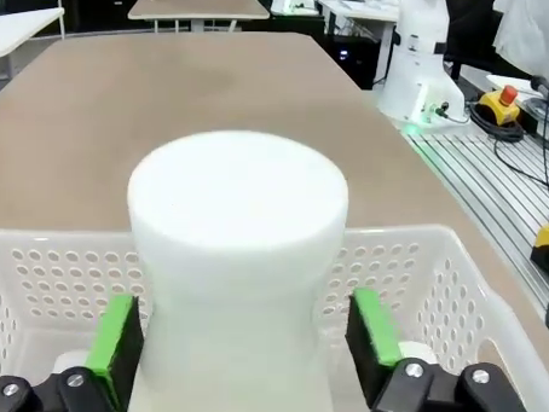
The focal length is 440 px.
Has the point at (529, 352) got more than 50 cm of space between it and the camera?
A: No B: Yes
A
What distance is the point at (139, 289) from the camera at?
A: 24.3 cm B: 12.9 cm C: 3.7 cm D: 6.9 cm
A
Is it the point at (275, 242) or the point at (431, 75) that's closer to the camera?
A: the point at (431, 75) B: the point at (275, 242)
B
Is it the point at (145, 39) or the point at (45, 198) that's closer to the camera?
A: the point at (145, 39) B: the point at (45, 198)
B
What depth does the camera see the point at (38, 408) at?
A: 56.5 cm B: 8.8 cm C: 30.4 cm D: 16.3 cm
B
